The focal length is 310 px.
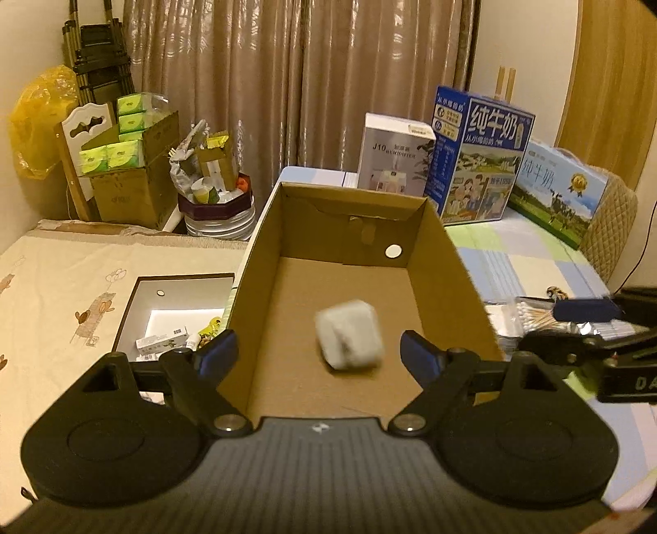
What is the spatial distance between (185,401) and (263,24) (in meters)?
1.651

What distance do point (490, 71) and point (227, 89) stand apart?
130.0 centimetres

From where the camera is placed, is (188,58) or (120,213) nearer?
(120,213)

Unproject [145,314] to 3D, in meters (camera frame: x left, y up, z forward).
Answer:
(0.420, -0.129, 0.643)

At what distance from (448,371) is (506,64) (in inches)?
51.95

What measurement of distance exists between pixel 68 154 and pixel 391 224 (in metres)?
1.210

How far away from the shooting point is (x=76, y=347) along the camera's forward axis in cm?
57.2

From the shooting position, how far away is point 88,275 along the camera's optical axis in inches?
30.74

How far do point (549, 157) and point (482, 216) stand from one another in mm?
261

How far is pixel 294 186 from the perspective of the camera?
0.408 metres

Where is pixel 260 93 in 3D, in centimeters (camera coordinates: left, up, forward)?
(31.8, 86.7, 141.5)

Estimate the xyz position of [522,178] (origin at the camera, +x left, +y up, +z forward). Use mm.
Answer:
(-535, 216, 667)

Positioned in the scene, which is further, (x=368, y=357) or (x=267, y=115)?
(x=267, y=115)

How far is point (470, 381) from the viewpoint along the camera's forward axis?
7.9cm

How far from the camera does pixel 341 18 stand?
3.746ft

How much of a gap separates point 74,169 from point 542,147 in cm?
156.1

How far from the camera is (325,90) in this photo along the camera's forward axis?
1.395 meters

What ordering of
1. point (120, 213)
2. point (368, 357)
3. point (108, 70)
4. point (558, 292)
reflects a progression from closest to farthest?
point (368, 357) < point (558, 292) < point (120, 213) < point (108, 70)

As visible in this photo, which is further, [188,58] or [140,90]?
[140,90]

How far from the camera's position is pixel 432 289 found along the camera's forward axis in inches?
14.54

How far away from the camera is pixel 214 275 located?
2.251 feet

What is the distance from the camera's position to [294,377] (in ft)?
1.054

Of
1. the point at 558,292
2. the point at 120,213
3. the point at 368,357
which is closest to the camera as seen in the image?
the point at 368,357
